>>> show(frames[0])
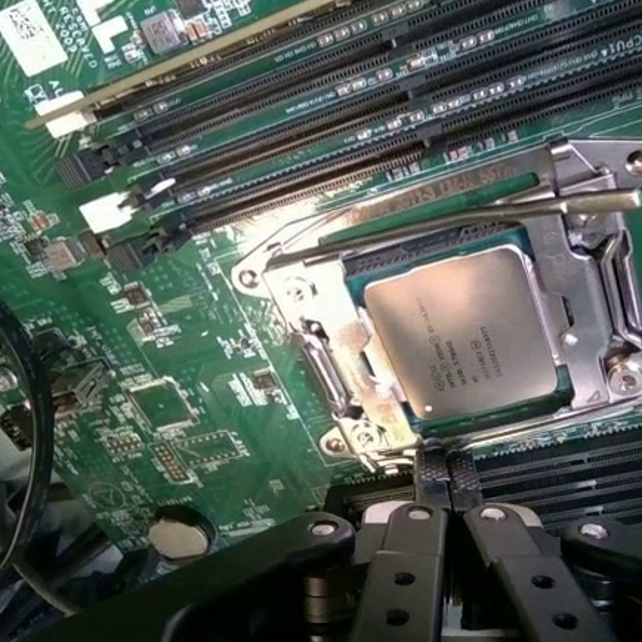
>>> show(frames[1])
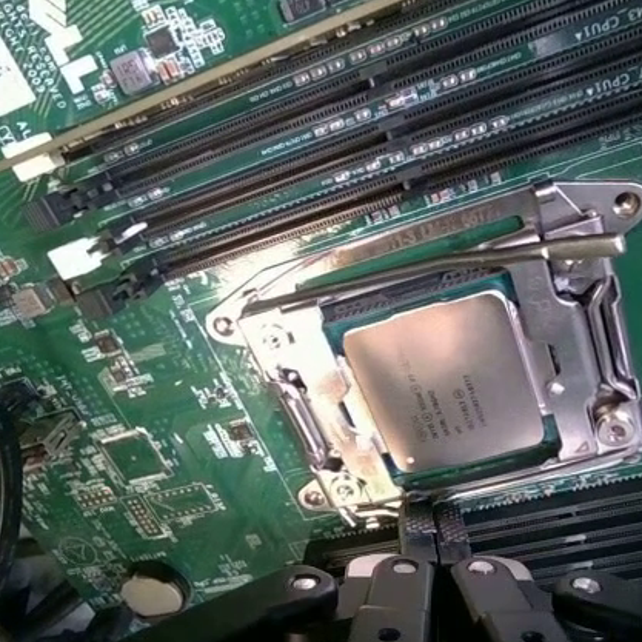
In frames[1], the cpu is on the right.
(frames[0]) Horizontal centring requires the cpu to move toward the left.
